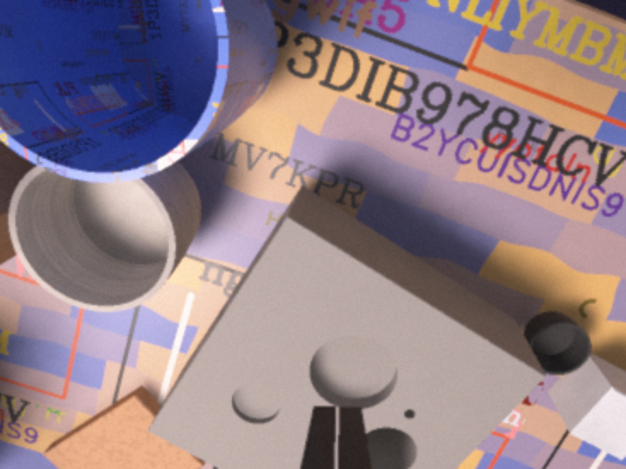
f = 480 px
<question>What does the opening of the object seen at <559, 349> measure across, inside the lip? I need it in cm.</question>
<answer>3.2</answer>
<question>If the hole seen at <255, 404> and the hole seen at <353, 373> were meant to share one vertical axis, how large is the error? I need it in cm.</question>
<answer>5.5</answer>
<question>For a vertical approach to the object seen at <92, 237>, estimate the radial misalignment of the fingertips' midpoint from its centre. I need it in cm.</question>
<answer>12.3</answer>
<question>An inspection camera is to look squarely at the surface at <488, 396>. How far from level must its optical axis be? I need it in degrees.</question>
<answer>90</answer>
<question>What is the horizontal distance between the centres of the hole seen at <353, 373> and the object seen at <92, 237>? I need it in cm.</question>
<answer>14.4</answer>
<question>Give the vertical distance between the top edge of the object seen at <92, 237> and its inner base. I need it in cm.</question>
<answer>4.3</answer>
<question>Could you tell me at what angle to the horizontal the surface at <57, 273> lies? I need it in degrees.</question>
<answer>88</answer>
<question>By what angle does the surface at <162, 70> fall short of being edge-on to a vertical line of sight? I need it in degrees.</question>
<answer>90</answer>
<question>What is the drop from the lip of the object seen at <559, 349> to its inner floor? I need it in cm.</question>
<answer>1.5</answer>
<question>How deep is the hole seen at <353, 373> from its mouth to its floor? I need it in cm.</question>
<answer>0.9</answer>
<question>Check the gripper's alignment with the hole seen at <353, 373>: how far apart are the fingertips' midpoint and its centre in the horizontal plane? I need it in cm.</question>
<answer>6.0</answer>
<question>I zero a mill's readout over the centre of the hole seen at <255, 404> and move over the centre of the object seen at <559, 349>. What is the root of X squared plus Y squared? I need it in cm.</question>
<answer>16.9</answer>
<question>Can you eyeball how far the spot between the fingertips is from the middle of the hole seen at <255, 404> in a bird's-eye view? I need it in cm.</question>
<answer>9.4</answer>
